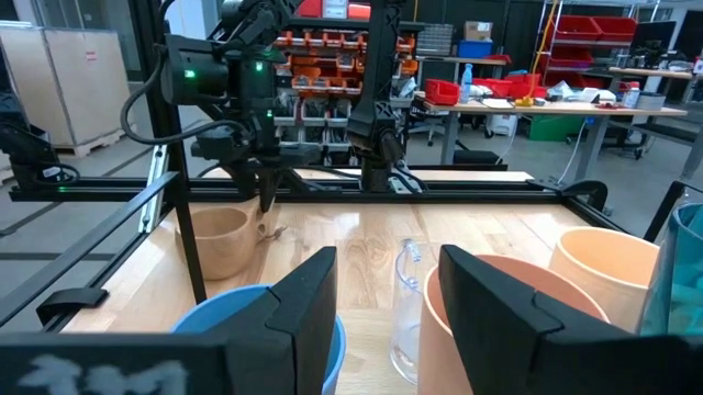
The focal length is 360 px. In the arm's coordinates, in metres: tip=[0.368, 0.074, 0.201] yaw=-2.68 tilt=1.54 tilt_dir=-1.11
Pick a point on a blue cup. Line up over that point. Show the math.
Blue cup: at (218, 307)
Going straight down, the gripper lands: below the image
Offset right in the image ≈ -0.080 m
Offset up in the image ≈ 0.053 m
Image right, in the arm's axes = (cos(yaw), sin(yaw)) = (cos(-2.68), sin(-2.68)) = (-0.895, -0.445)
Image up, in the arm's axes = (-sin(yaw), cos(yaw)) = (0.445, -0.895)
Move = offset right * image right + offset up * image up = -0.080 * (-0.895, -0.445) + 0.053 * (0.445, -0.895) = (0.095, -0.012) m
Goal = tip + move = (0.368, 0.074) + (0.095, -0.012) = (0.463, 0.062) m
Distance to move = sqrt(0.095^2 + (-0.012)^2) = 0.096 m
Lined up to begin with (within 0.02 m)? 0.096 >= 0.02, so no
